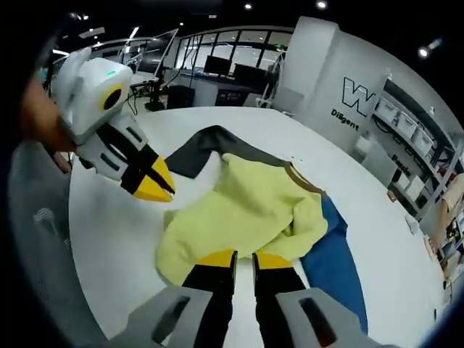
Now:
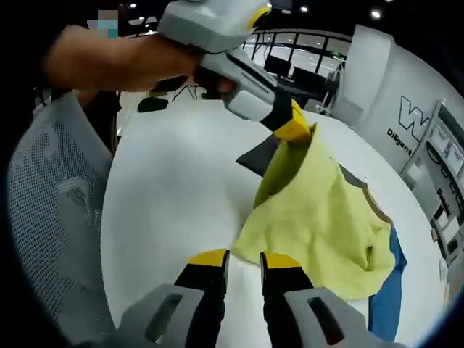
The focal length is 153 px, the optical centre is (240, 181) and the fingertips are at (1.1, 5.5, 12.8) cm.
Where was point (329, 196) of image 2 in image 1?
[249, 180]
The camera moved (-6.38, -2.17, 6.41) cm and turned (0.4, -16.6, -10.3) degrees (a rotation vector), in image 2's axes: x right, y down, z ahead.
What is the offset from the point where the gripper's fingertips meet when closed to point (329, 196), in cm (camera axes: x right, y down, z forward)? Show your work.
Match in image 1: (249, 180)
Lens distortion: too large to triangulate
Depth by eye ≈ 21.9 cm
Right of the camera ≈ 14.4 cm
Down from the camera ≈ 2.3 cm
Offset = (right, down, depth) - fingertips = (14.4, 2.3, 21.9) - (1.1, 5.5, 12.8) = (13.3, -3.2, 9.1) cm
Is that point where the fingertips would close? no
